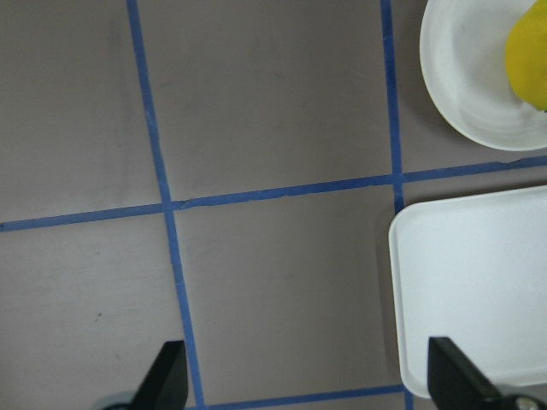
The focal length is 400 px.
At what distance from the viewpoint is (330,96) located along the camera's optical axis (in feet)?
1.280

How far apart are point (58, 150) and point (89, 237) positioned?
9.4 cm

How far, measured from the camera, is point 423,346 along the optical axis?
1.451 ft

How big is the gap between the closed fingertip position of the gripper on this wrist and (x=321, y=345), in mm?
306

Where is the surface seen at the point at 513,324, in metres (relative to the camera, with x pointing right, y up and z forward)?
(0.263, -0.130, 0.436)

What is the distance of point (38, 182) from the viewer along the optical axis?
0.408m

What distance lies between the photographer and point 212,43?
380 millimetres

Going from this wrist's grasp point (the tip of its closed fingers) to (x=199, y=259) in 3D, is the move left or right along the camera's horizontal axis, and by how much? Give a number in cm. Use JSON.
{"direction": "left", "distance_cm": 9.3}

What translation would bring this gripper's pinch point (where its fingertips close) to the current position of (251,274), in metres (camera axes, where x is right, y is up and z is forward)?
(-0.037, -0.016, 0.269)

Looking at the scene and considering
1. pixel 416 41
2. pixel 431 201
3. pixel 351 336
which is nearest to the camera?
pixel 416 41

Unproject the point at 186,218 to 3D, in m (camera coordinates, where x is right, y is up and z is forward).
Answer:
(-0.092, -0.012, 0.416)

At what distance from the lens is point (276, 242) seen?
0.422 meters

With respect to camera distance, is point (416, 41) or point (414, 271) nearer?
point (416, 41)

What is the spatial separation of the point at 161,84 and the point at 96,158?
10.2cm

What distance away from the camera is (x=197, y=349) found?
0.448 meters

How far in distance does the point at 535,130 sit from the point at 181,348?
39.8 centimetres

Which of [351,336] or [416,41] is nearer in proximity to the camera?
[416,41]

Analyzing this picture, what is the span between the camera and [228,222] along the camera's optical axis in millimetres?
417

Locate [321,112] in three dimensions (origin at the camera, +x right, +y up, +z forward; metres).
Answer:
(0.047, 0.093, 0.393)

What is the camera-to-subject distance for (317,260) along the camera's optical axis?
426 millimetres

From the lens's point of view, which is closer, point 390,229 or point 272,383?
point 390,229

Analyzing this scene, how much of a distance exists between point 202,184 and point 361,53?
202 millimetres

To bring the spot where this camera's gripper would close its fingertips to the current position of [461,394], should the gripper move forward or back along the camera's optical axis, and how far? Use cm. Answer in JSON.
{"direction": "back", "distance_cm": 4.2}

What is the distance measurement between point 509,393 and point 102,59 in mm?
561

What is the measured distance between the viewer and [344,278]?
430 millimetres

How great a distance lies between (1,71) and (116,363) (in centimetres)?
33.0

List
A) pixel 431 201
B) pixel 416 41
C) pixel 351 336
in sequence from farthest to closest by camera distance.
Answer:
pixel 351 336
pixel 431 201
pixel 416 41
